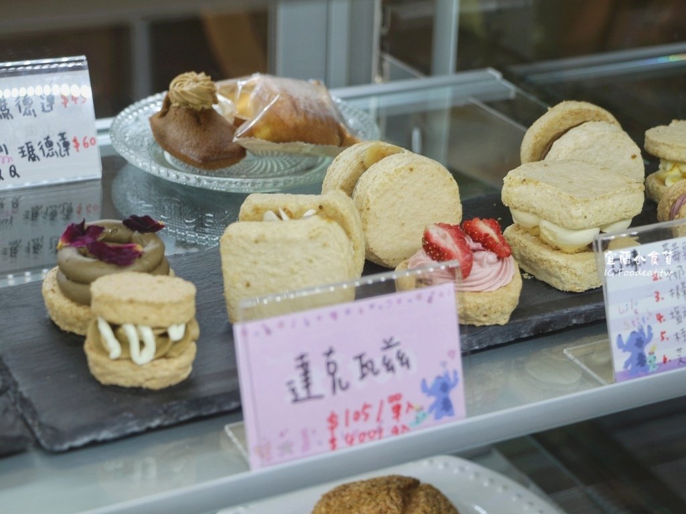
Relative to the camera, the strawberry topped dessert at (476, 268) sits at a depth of 66cm.
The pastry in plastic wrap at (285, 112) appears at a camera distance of 81cm.
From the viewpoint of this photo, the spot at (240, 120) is 83cm away.
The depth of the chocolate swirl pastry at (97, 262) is 62cm.
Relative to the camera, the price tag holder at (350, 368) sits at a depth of 55cm.
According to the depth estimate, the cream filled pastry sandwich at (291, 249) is 61cm from the camera.
